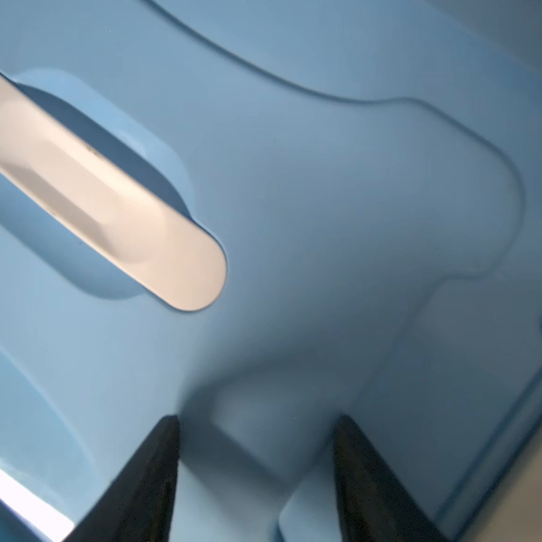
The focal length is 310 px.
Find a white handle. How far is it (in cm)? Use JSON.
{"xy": [118, 217], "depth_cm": 10.0}
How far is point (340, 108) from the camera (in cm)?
9.6
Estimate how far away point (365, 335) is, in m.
0.09
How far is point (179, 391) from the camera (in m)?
0.10
